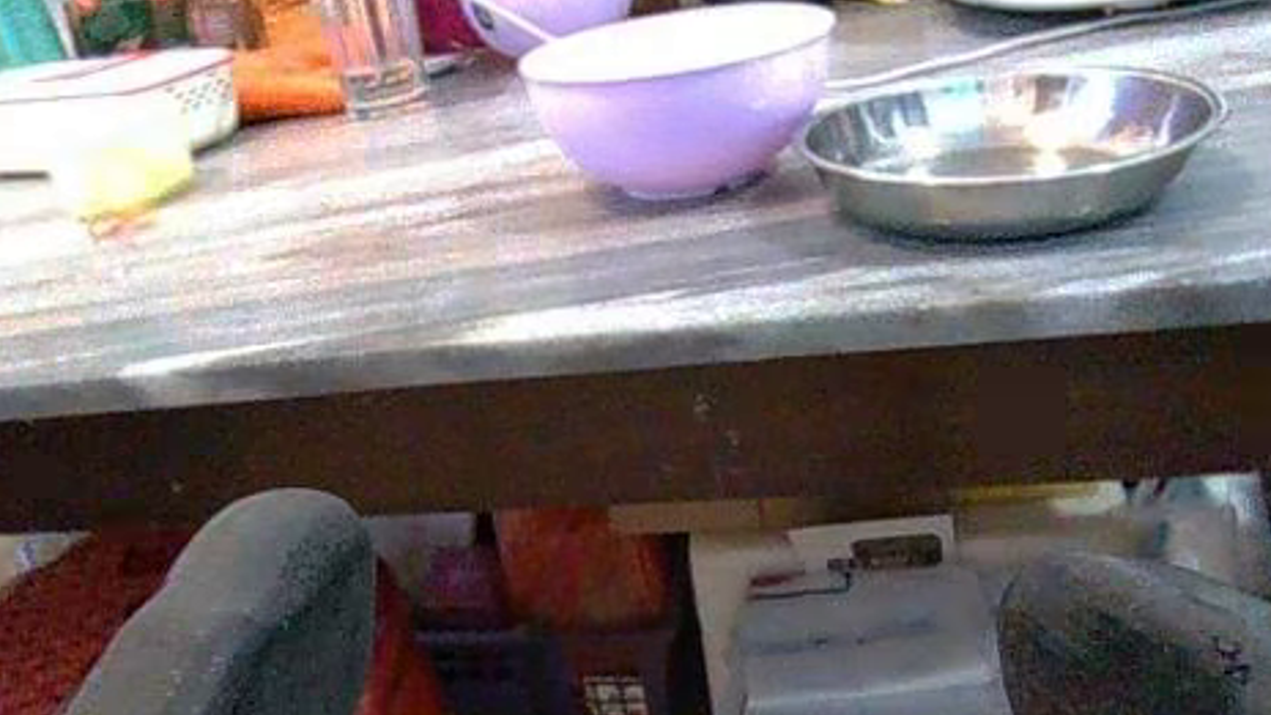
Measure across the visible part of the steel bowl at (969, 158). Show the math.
True size ≈ 13.2 cm
Endpoints: (816, 170), (1201, 141)
Size in the image = √((1201 - 816)² + (170 - 141)²) = 386 px
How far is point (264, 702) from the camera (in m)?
0.074
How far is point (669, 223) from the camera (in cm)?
48.6
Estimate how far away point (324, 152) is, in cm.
72.4
